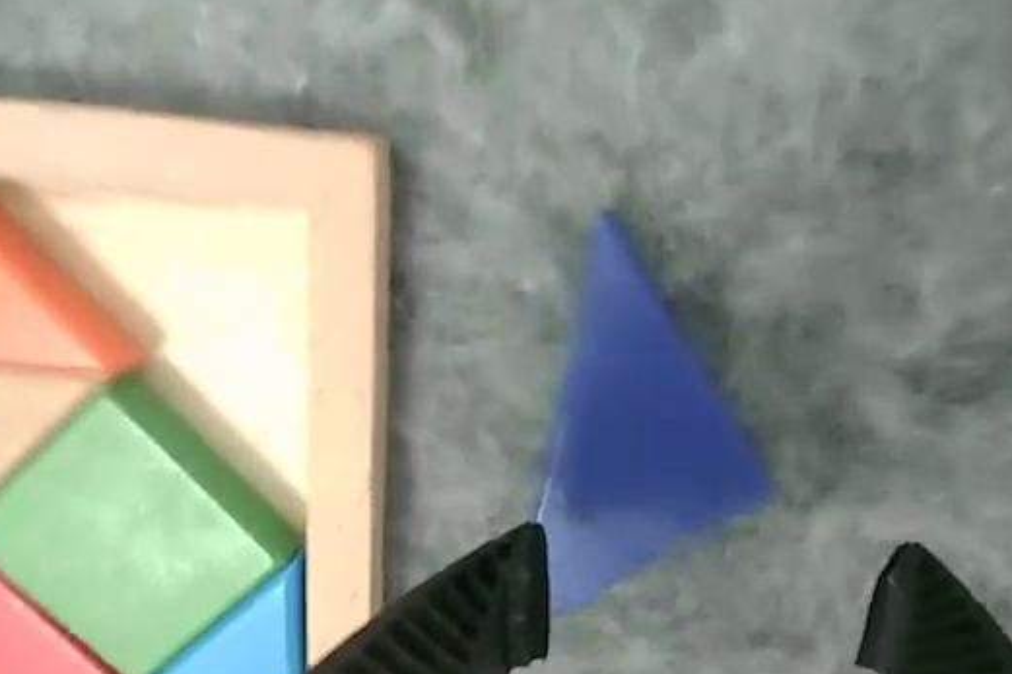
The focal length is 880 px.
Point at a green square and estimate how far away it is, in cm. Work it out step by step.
Pixel: (125, 527)
Opposite edges: (43, 447), (215, 619)
Span in the image = √((215 − 43)² + (619 − 447)²) = 243 px
Actual span ≈ 3.7 cm
Depth = focal length × actual span ÷ span in the image = 880 × 3.7 ÷ 243 = 13.4 cm
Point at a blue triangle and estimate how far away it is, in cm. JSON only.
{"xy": [245, 659], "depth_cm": 14.4}
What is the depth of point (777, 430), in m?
0.143
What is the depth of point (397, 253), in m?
0.136
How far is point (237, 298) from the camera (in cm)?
13.5
